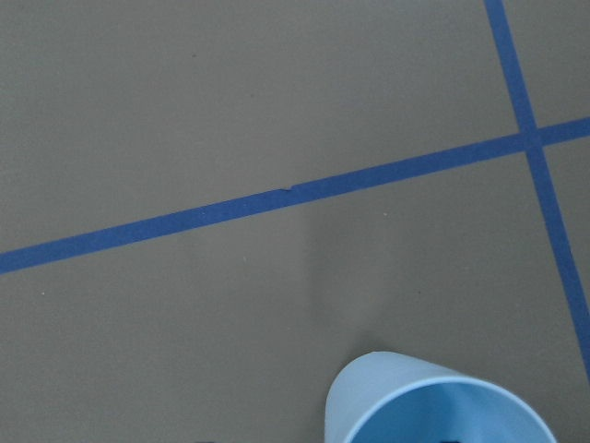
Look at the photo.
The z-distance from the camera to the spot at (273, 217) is 22cm.
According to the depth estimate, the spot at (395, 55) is 23cm from the camera.
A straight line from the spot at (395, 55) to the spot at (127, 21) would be 14cm long.
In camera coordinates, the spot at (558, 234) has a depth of 23cm.
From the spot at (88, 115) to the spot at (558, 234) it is 25cm.
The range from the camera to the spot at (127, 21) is 22cm.
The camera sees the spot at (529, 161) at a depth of 23cm.
